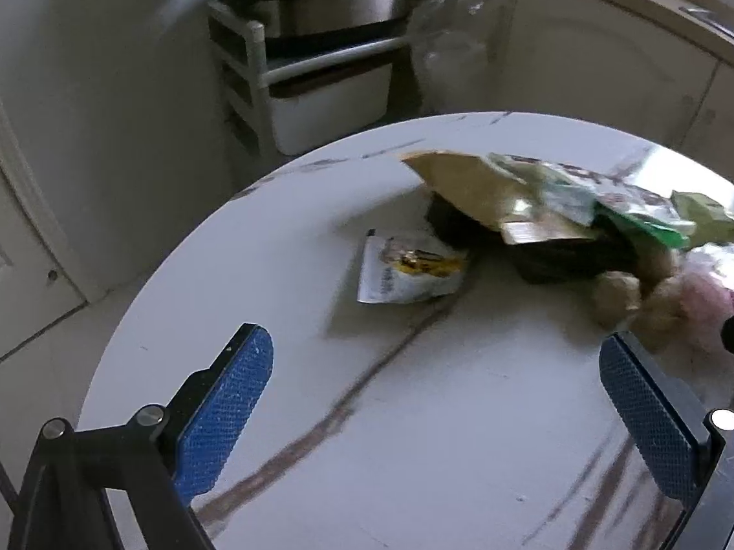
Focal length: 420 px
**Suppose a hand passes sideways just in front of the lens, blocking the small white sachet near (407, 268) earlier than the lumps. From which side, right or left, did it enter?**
Left

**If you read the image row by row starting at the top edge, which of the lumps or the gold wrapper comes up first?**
The gold wrapper

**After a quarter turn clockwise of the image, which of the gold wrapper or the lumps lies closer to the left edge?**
The lumps

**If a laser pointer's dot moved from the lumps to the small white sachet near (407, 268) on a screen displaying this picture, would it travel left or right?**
Left

